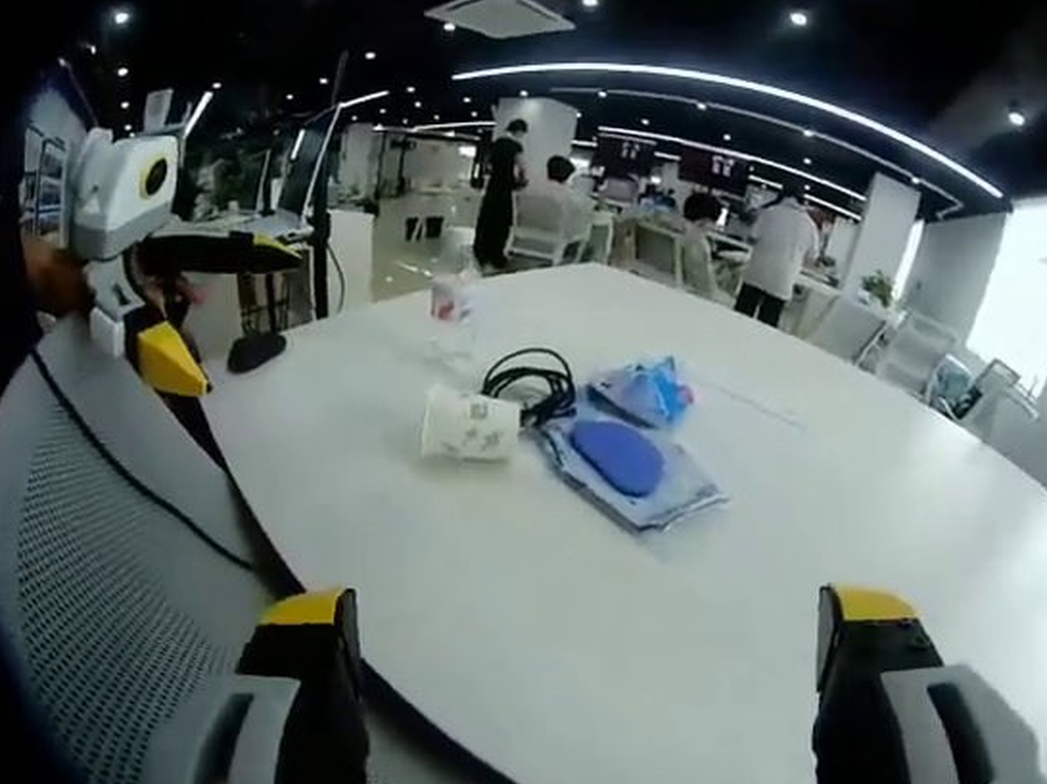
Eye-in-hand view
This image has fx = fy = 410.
Q: With x increasing toward the image's left edge, which of the blue tissue pack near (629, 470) or the paper cup has the larger x?
a. the paper cup
b. the blue tissue pack
A: a
Q: In the camera image, which way does the gripper travel when it goes straight from the paper cup over to the blue tissue pack: left or right?
a. left
b. right
A: b
